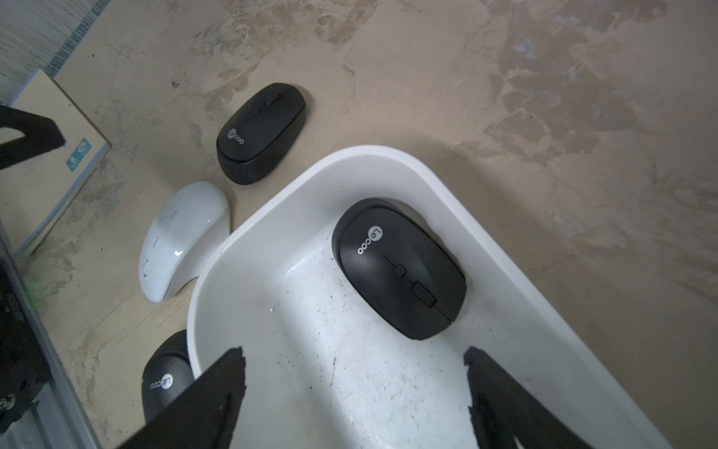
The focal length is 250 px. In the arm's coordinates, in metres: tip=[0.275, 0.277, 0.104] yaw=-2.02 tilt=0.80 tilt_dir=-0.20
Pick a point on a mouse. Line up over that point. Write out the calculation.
Mouse: pixel (401, 267)
Going straight down, the gripper lands at: (387, 338)
Offset right in the picture ≈ 0.014 m
Offset up in the picture ≈ 0.042 m
Picture right, in the arm's axes = (cos(yaw), sin(yaw)) = (cos(-2.02), sin(-2.02)) = (-0.434, -0.901)
Picture up, in the arm's axes = (-sin(yaw), cos(yaw)) = (0.901, -0.434)
Move = offset right × picture right + offset up × picture up = 0.014 × (-0.434, -0.901) + 0.042 × (0.901, -0.434) = (0.032, -0.031) m
New position = tip + move = (0.275, 0.277) + (0.032, -0.031) = (0.307, 0.246) m
Length of the move = √(0.032² + (-0.031)²) = 0.045 m
Lined up to begin with (within 0.02 m)? 0.045 ≥ 0.02, so no
